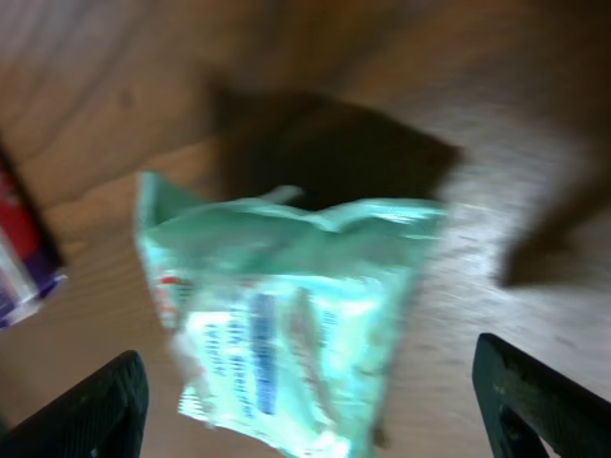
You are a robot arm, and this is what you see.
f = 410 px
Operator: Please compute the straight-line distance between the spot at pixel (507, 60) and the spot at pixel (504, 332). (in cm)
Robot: 6.9 cm
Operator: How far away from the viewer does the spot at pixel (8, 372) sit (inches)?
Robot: 17.2 in
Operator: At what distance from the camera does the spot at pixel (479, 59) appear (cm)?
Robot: 8.3 cm
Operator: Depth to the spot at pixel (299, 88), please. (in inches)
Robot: 4.2 in
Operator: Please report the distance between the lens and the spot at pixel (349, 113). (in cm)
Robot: 10.3 cm
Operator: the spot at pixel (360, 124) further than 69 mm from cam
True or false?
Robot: true
